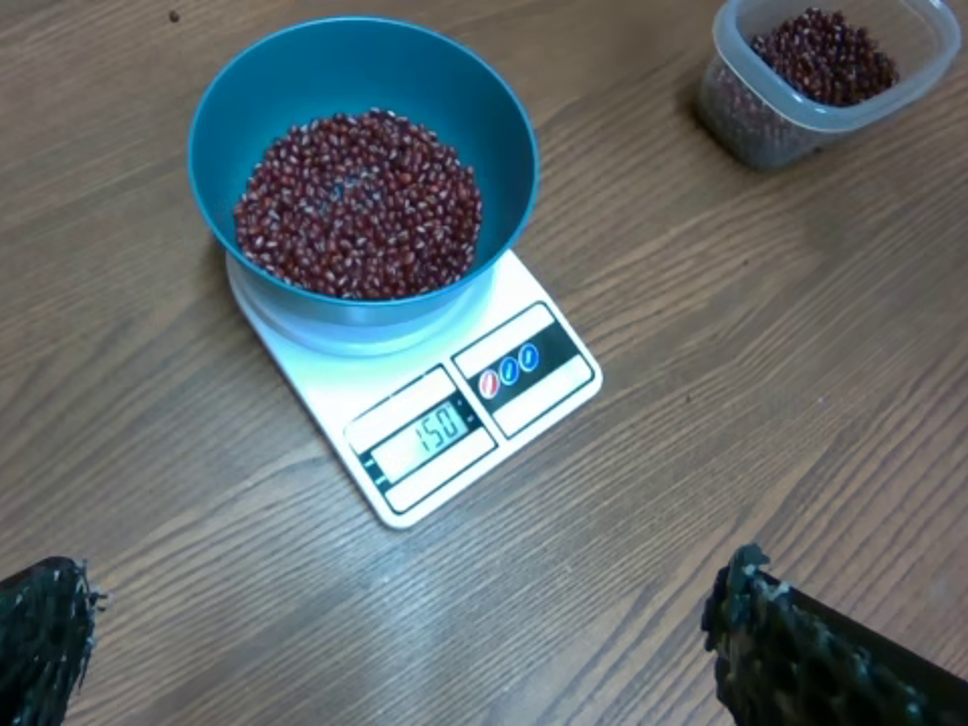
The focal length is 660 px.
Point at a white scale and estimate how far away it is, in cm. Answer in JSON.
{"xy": [432, 392], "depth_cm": 35.6}
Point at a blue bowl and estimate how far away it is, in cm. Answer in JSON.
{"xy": [337, 63], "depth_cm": 35.4}
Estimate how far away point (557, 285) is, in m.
0.412
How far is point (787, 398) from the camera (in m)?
0.399
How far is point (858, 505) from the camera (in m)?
0.379
